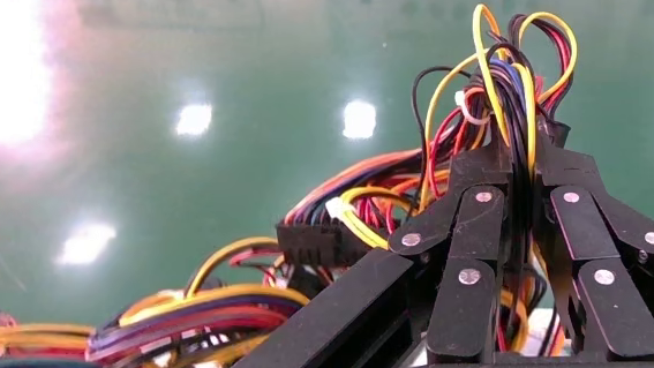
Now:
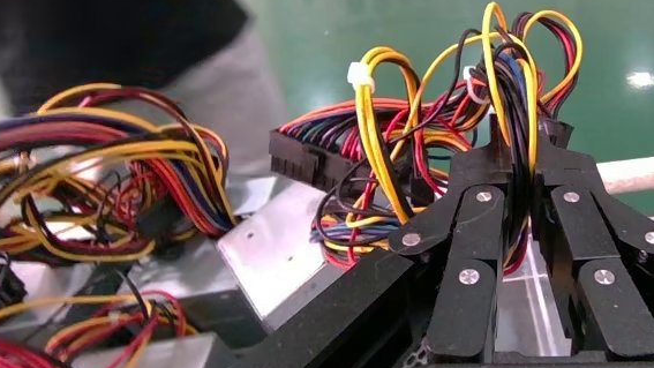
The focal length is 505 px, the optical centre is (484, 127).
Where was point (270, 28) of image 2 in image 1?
[326, 24]
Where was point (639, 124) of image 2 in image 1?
out of view
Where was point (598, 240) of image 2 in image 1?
on the gripper
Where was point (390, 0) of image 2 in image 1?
[447, 17]
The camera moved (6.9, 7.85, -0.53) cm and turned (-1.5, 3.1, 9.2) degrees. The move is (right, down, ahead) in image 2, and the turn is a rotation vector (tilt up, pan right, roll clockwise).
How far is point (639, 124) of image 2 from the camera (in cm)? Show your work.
In image 1: out of view, so can't triangulate
Depth ≈ 210.7 cm
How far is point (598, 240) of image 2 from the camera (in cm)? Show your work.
In image 1: it moves with the camera, so can't triangulate
Depth ≈ 10.0 cm
